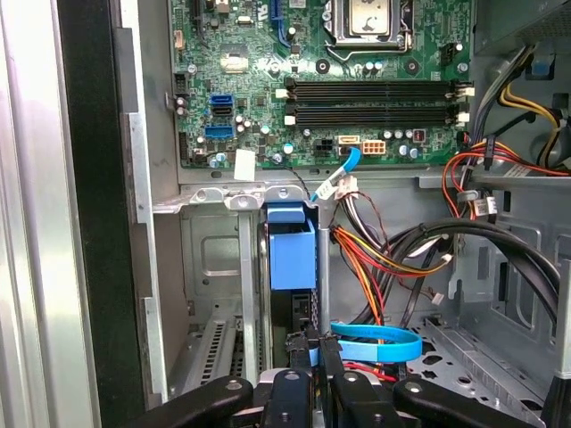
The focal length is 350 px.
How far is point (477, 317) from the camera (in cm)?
30.3
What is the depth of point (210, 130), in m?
0.289
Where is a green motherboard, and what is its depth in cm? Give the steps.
Position in the image: (296, 82)
Edges: (174, 84), (468, 84)
Size in pixels = 468 - 174 = 294 px
Actual size ≈ 23.8 cm
Depth = focal length × actual size / size in pixels = 350 × 23.8 / 294 = 28.3 cm
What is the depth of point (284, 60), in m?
0.288
